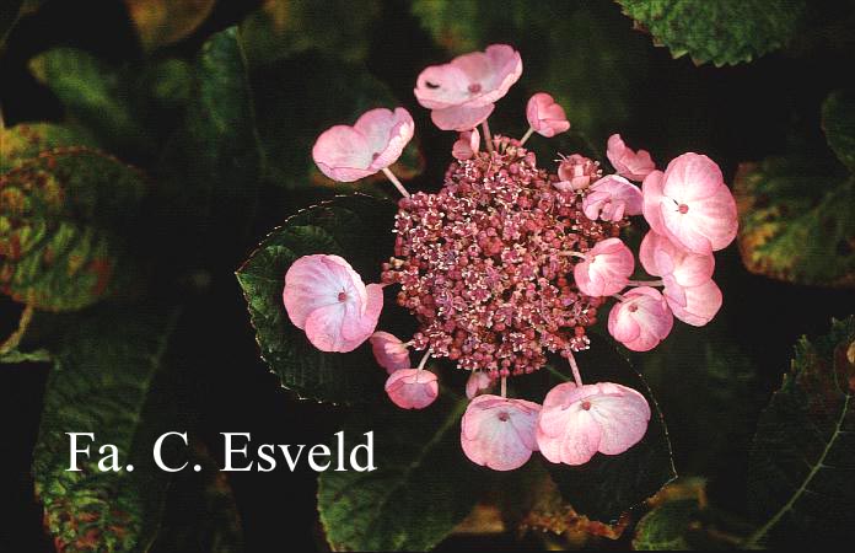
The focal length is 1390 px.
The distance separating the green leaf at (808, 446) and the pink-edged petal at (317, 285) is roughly 192mm.
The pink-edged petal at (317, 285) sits 443mm from the camera.
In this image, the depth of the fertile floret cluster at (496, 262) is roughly 441mm.
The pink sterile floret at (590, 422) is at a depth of 439mm.
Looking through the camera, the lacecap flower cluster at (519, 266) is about 435mm away.
